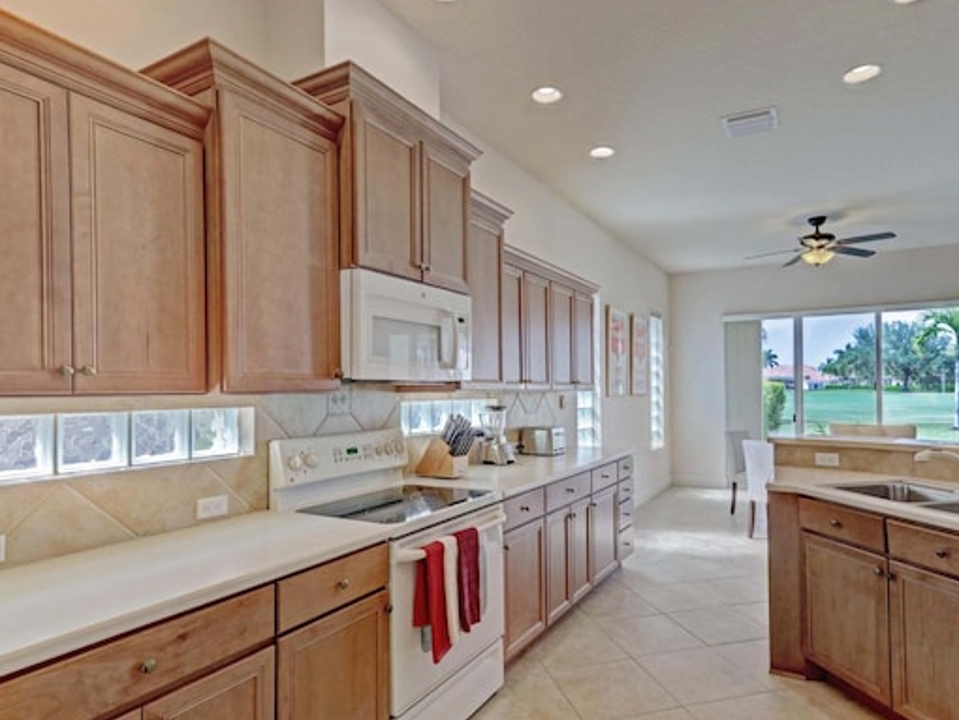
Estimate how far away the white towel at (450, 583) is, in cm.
221.1
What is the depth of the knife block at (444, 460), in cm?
315.2
